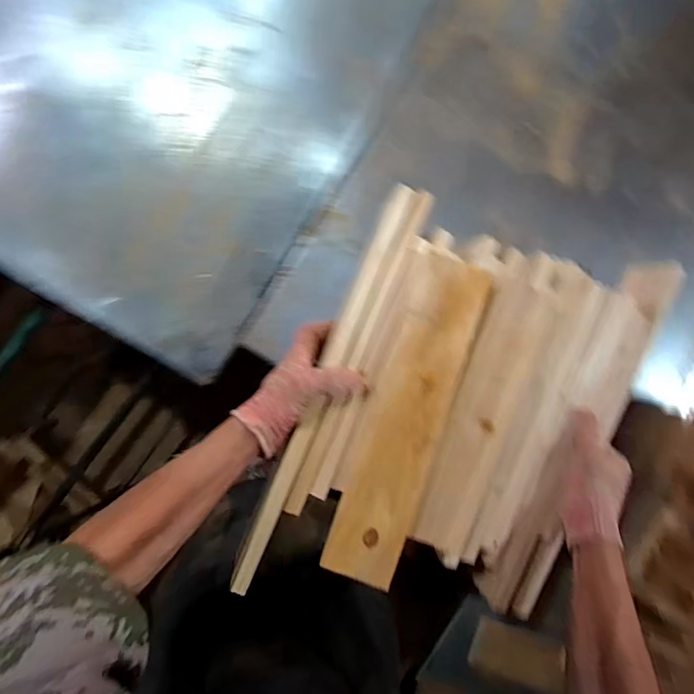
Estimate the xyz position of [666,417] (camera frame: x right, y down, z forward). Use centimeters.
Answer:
(49.3, 10.8, 69.2)

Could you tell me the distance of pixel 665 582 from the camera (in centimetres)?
56.9

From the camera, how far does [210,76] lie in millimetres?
683

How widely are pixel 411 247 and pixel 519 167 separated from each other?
29.3cm

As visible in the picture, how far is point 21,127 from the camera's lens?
671 mm

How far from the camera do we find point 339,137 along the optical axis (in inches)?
26.67

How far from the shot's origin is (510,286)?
521mm

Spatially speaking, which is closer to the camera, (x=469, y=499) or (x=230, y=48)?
(x=469, y=499)

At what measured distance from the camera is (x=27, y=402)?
4.016 feet

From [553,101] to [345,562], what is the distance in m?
0.73

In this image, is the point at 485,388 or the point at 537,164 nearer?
the point at 485,388

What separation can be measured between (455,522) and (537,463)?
128 mm

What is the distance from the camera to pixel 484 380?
0.51 meters

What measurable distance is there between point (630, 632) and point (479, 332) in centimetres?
33.5

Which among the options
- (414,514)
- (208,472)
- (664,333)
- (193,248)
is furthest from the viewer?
(664,333)

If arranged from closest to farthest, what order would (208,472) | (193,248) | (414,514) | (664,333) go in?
(208,472)
(414,514)
(193,248)
(664,333)

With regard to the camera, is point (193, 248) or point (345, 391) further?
point (193, 248)

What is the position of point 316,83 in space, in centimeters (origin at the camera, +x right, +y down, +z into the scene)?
(-4.7, -40.5, 69.0)

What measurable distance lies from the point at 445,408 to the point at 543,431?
0.15m

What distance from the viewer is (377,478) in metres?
0.49

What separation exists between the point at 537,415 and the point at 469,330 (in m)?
0.15

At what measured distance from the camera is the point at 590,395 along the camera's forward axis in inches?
22.04

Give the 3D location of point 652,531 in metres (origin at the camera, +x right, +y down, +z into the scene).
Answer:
(0.435, 0.262, 0.638)
